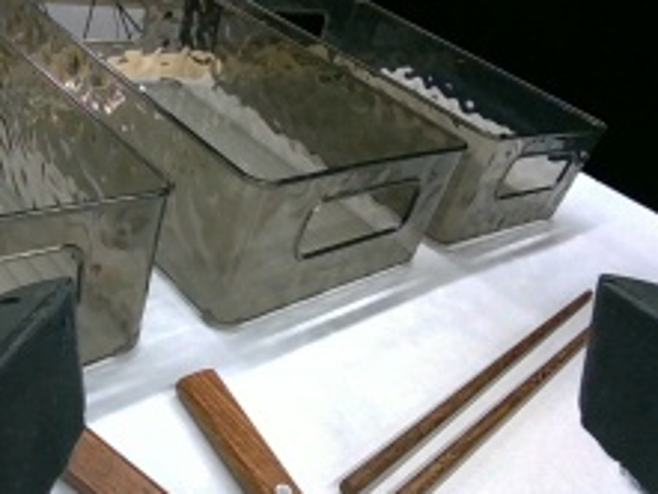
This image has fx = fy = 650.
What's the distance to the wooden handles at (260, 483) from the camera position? 21.1 centimetres
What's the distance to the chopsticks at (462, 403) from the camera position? 28.8 centimetres
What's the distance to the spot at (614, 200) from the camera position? 58.4 centimetres
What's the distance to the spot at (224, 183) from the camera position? 25.3 centimetres
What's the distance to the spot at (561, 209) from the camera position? 52.9 centimetres
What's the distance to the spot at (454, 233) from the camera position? 40.6 centimetres
